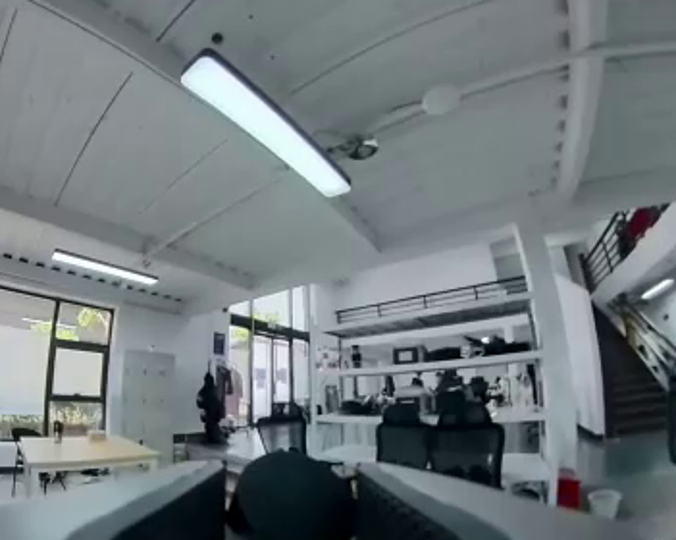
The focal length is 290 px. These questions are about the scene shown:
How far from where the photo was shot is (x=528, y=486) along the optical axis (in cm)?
141.7

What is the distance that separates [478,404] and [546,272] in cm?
132.3

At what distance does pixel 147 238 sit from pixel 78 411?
3.011m

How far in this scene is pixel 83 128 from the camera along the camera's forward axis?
4.612ft

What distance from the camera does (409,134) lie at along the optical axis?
1956 mm

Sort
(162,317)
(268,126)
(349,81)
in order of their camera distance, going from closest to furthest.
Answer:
1. (268,126)
2. (349,81)
3. (162,317)

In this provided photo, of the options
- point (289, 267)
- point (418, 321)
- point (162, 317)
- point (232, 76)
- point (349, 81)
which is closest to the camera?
point (232, 76)

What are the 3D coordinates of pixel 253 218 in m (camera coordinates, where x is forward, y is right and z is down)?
(2.721, -0.801, -0.506)

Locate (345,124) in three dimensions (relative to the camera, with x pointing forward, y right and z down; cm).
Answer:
(185.2, 6.5, -94.8)

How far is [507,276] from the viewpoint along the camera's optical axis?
731.1 cm

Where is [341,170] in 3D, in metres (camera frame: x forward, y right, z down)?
(1.774, 0.031, -0.606)

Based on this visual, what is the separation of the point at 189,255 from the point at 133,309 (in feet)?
6.091

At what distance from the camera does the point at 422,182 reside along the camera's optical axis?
7.987ft

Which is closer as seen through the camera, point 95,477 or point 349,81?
point 349,81

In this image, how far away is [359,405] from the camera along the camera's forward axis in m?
2.497

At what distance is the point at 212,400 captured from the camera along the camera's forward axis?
13.911ft

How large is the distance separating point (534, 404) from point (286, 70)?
2893mm

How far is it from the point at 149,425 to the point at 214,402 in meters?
1.186

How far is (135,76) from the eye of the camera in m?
1.243

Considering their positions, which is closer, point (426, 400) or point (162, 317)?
point (426, 400)

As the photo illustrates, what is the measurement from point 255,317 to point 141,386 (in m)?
2.437

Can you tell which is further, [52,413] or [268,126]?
[52,413]

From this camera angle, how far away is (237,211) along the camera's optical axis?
2.582 meters
